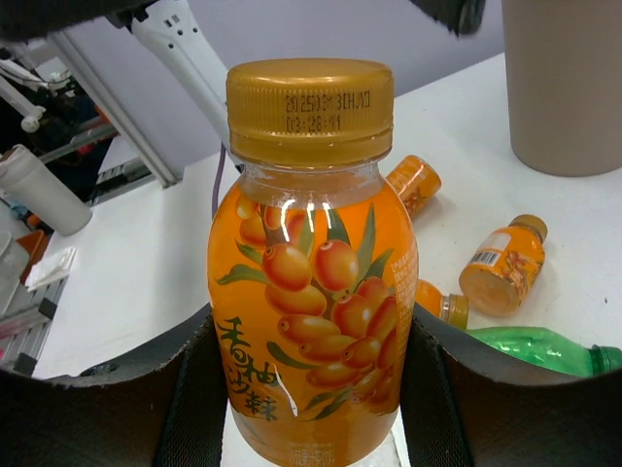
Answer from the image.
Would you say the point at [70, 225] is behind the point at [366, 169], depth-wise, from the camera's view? Yes
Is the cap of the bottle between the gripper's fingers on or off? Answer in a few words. On, closed
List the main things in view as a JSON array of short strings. ["orange bottle held in the gripper", "orange bottles lying on the table", "green bottle", "black gripper fingers", "white table", "beige cylindrical object"]
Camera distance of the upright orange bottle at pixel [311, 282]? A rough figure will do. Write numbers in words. Eighty-six millimetres
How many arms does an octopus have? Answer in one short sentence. An octopus has eight arms.
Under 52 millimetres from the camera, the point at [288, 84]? No
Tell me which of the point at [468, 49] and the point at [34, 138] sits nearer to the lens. The point at [468, 49]
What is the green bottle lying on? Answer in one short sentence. The green bottle is lying on the white table.
